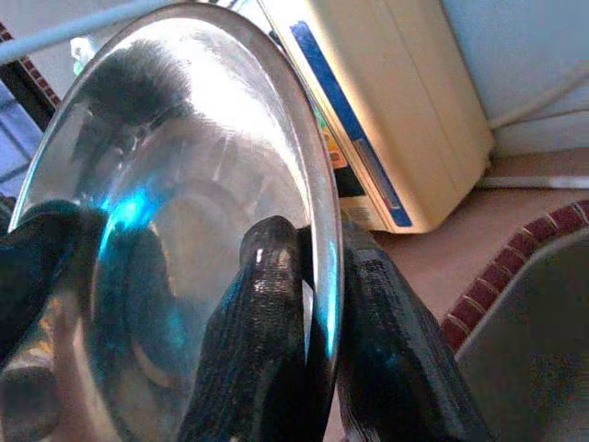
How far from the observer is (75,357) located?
0.503 feet

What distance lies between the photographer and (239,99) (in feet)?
0.406

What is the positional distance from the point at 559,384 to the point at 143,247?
0.312 meters

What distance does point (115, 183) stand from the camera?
0.555 ft

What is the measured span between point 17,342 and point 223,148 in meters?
0.092

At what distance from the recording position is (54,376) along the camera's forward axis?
5.88 inches

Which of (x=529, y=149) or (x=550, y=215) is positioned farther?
(x=529, y=149)

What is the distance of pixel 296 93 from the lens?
0.269ft

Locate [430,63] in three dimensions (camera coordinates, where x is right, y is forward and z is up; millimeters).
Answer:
(116, 309, 127)

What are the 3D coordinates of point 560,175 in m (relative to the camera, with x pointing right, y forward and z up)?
(0.229, 0.311, 0.034)

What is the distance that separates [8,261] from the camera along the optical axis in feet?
0.398

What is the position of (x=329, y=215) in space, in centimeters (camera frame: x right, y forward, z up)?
(0.7, 7.1, 0.0)

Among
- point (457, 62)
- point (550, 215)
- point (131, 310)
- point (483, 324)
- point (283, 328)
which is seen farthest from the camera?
point (457, 62)

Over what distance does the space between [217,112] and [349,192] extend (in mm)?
226

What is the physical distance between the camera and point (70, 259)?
168mm

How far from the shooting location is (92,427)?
0.141 m

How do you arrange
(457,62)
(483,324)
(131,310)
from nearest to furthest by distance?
(131,310) → (483,324) → (457,62)

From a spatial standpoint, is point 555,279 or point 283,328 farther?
point 555,279

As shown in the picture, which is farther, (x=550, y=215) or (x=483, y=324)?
(x=550, y=215)

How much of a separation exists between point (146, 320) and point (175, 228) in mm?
40

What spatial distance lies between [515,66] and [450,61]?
61 millimetres

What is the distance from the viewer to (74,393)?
147 millimetres

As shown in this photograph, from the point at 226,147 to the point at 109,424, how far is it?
0.380 ft
